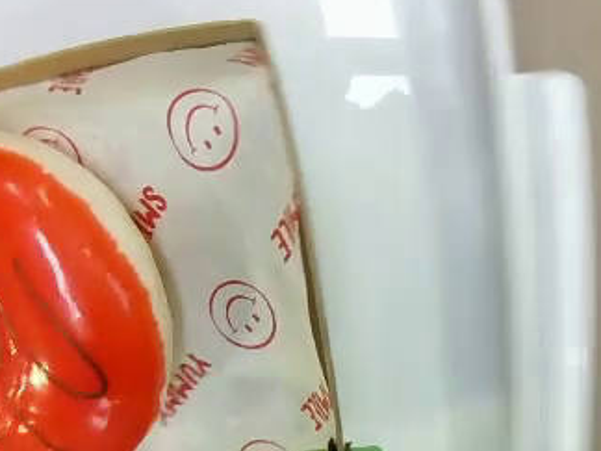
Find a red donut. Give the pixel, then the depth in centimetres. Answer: (13, 314), 15 centimetres
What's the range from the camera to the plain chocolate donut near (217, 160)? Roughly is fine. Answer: I can't find the plain chocolate donut in this picture.
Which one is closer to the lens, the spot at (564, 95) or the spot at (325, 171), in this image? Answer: the spot at (564, 95)
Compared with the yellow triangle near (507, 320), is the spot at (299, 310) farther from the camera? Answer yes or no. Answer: I can't find the yellow triangle in this picture.
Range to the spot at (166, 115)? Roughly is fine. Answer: about 17 centimetres
